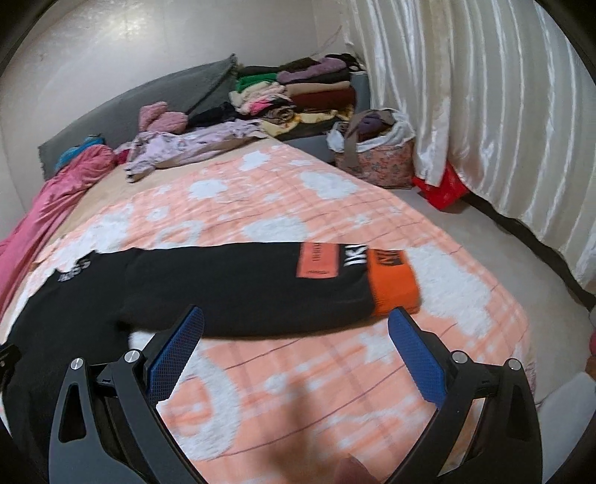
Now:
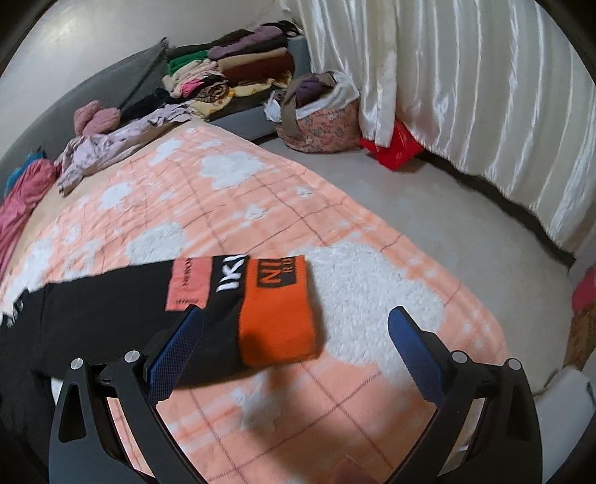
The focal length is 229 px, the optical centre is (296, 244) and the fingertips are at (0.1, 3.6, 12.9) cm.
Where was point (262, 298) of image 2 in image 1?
[383, 270]
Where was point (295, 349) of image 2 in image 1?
[407, 302]
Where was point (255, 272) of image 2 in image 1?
[374, 256]
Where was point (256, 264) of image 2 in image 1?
[373, 251]
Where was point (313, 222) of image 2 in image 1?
[405, 231]
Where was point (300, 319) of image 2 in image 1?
[410, 283]
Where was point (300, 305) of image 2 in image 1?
[408, 277]
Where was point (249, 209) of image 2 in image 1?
[358, 217]
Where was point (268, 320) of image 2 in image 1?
[390, 283]
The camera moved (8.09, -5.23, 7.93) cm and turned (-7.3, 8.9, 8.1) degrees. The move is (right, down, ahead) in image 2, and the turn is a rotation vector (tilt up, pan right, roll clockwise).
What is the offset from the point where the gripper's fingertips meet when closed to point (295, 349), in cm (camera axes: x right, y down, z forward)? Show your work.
Same point in image 1: (407, 302)
Lens distortion: large, but it has little effect on this depth
Without the rotation = (407, 302) rotated by (7.3, -8.9, -8.1) degrees = (369, 257)
Shift in y = 257 - 349 = -92 px
Pixels from centre = 257 - 244 = 13 px
Depth = (focal length · move down - pixels from centre · move ahead) / shift = (229 · (-5.23) - 13 · 7.93) / (-92) = (-1197.67 - 103.09) / (-92) = -1300.76 / (-92) = 14.1 cm
Right of the camera ≈ -0.1 cm
Down from the camera ≈ 6.9 cm
From the fingertips = (right, down, depth) - fingertips = (-0.1, 6.9, 14.1) - (0.1, 3.6, 12.9) = (-0.2, 3.3, 1.2) cm
Between the fingers? no
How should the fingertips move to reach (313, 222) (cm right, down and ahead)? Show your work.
Same point in image 1: (405, 231)
Lens distortion: too large to triangulate
Depth by eye ≈ 22.7 cm
Right of the camera = (x - centre x) · depth / focal length = (313 - 296) · 22.7 / 229 = 1.7 cm
Down from the camera = (y - centre y) · depth / focal length = (222 - 244) · 22.7 / 229 = -2.2 cm
From the fingertips = (right, down, depth) - fingertips = (1.7, -2.2, 22.7) - (0.1, 3.6, 12.9) = (1.6, -5.8, 9.8) cm
Between the fingers? no
